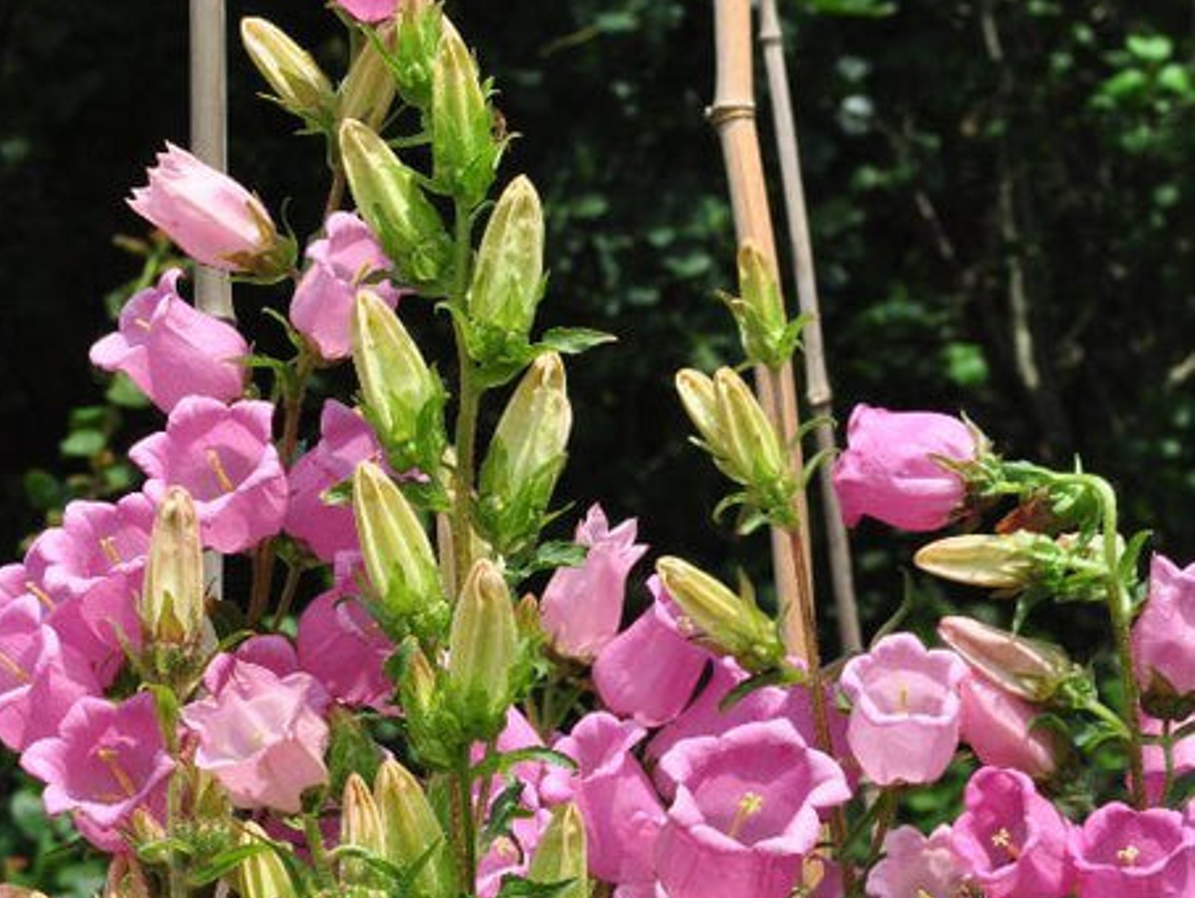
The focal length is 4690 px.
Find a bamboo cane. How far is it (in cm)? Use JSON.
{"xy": [804, 267], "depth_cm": 149.3}
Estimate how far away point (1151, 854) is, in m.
1.199
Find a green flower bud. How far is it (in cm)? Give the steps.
Location: (506, 280)
Opposite edges: (493, 369), (522, 175)
Size in the image = sqrt((522 - 493)**2 + (369 - 175)**2) = 196 px
Physical size ~ 4.9 cm
Depth = focal length * physical size / size in the image = 4690 * 4.9 / 196 = 117.2 cm
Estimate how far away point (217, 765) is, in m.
1.164
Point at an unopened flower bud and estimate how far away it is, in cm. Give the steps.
Location: (525, 454)
Opposite edges: (501, 546), (551, 351)
Size in the image = sqrt((551 - 501)**2 + (546 - 351)**2) = 201 px
Physical size ~ 5.0 cm
Depth = focal length * physical size / size in the image = 4690 * 5.0 / 201 = 116.7 cm
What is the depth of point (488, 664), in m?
1.108
